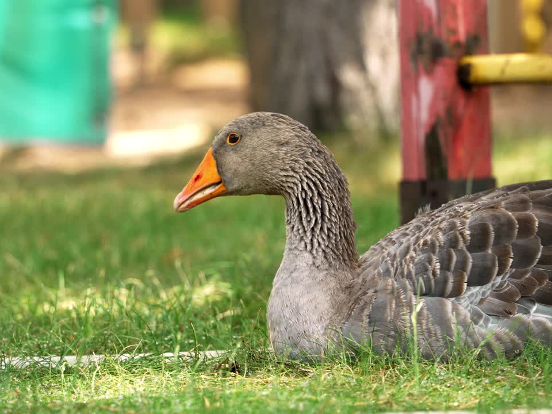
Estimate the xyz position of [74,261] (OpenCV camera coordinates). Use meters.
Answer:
(-1.26, 0.34, 11.09)

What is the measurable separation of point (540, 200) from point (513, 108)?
20.3 m

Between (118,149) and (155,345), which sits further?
(118,149)

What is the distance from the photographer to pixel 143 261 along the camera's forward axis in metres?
11.3

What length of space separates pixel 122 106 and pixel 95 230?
20.5 metres

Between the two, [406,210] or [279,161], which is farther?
[406,210]

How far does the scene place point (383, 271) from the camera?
272 inches

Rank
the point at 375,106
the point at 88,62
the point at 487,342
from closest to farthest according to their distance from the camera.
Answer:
the point at 487,342, the point at 375,106, the point at 88,62

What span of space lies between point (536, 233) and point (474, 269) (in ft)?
1.00

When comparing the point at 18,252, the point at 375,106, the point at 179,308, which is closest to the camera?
the point at 179,308

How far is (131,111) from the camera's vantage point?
32.3 m

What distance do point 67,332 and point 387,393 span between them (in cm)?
228

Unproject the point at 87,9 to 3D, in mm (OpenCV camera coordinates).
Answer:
(-2394, -2511, 22534)

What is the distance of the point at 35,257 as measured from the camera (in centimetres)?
1119

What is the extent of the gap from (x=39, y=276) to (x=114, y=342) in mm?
3004

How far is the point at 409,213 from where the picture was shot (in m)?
9.15

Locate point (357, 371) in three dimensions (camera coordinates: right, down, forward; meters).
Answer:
(0.29, 0.59, 6.37)

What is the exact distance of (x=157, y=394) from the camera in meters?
6.00

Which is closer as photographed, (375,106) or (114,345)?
(114,345)

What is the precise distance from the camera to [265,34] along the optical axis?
74.8 ft

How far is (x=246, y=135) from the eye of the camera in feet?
24.5

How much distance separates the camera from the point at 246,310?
27.3 ft

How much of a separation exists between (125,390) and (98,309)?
2.25m
